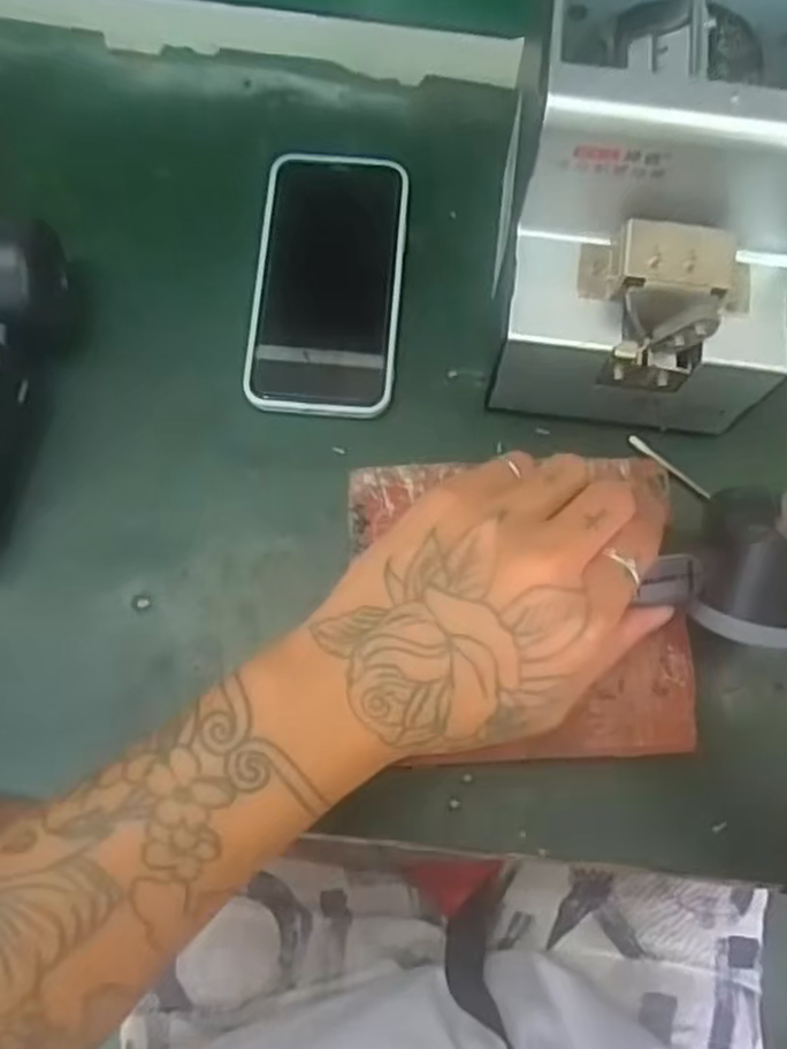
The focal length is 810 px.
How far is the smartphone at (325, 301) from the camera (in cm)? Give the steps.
Edge pixels: (337, 156), (315, 416)
True span across the view ≈ 13.6 cm
Apparent span = √((337 − 315)² + (416 − 156)²) = 261 px
Depth = focal length × true span ÷ apparent span = 810 × 13.6 ÷ 261 = 42.2 cm
